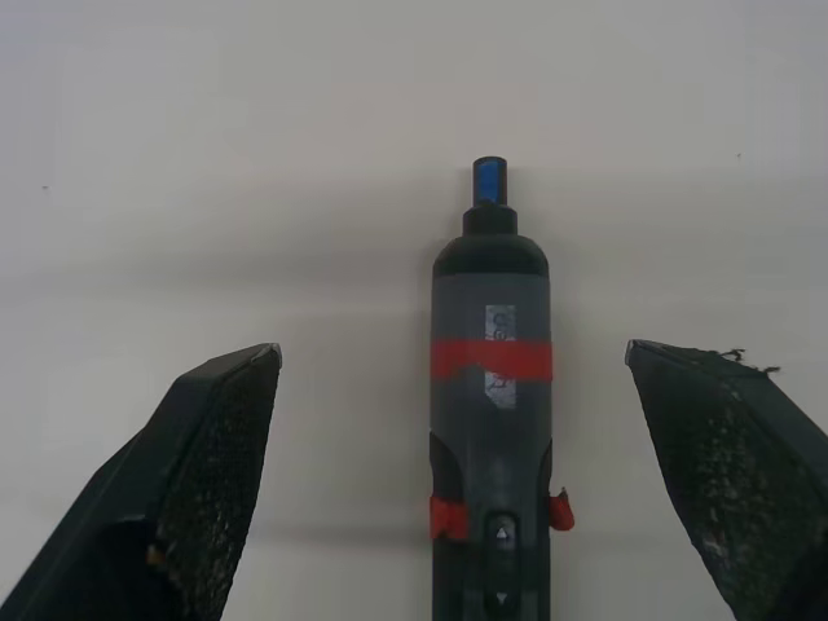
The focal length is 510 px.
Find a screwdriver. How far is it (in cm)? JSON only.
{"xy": [492, 426], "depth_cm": 12.7}
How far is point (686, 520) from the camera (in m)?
0.082
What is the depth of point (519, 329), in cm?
13.0
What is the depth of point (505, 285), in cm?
13.1
